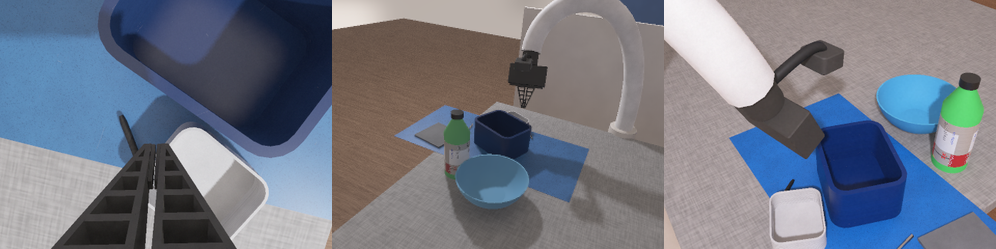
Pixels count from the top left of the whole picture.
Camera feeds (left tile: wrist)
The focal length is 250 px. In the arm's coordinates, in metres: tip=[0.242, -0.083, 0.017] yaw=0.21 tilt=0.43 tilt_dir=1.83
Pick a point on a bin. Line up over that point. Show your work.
Bin: at (239, 48)
Spot straight below the gripper: (166, 121)
Offset right in the picture ≈ 0.067 m
Offset up in the picture ≈ 0.066 m
Picture right, in the arm's axes = (cos(yaw), sin(yaw)) = (cos(0.21), sin(0.21)) = (0.978, 0.208)
Picture up, in the arm's axes = (-sin(yaw), cos(yaw)) = (-0.208, 0.978)
Move = offset right × picture right + offset up × picture up = 0.067 × (0.978, 0.208) + 0.066 × (-0.208, 0.978) = (0.052, 0.078) m
Goal = tip + move = (0.242, -0.083) + (0.052, 0.078) = (0.294, -0.005) m
Distance to move = √(0.052² + 0.078²) = 0.094 m
Already lined up (within 0.02 m)? 0.094 ≥ 0.02, so no
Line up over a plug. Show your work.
Plug: at (128, 134)
Spot straight below the gripper: (166, 121)
Offset right in the picture ≈ -0.036 m
Offset up in the picture ≈ -0.011 m
Picture right, in the arm's axes = (cos(yaw), sin(yaw)) = (cos(0.21), sin(0.21)) = (0.978, 0.208)
Picture up, in the arm's axes = (-sin(yaw), cos(yaw)) = (-0.208, 0.978)
Move = offset right × picture right + offset up × picture up = -0.036 × (0.978, 0.208) + (-0.011) × (-0.208, 0.978) = (-0.033, -0.018) m
Goal = tip + move = (0.242, -0.083) + (-0.033, -0.018) = (0.209, -0.101) m
Distance to move = √((-0.033)² + (-0.018)²) = 0.038 m
Already lined up (within 0.02 m)? 0.038 ≥ 0.02, so no
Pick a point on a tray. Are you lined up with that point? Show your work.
Tray: at (218, 176)
Spot straight below the gripper: (166, 121)
Offset right in the picture ≈ 0.049 m
Offset up in the picture ≈ -0.053 m
Picture right, in the arm's axes = (cos(yaw), sin(yaw)) = (cos(0.21), sin(0.21)) = (0.978, 0.208)
Picture up, in the arm's axes = (-sin(yaw), cos(yaw)) = (-0.208, 0.978)
Move = offset right × picture right + offset up × picture up = 0.049 × (0.978, 0.208) + (-0.053) × (-0.208, 0.978) = (0.059, -0.042) m
Goal = tip + move = (0.242, -0.083) + (0.059, -0.042) = (0.301, -0.125) m
Distance to move = √(0.059² + (-0.042)²) = 0.072 m
Lined up (within 0.02 m)? 0.072 ≥ 0.02, so no
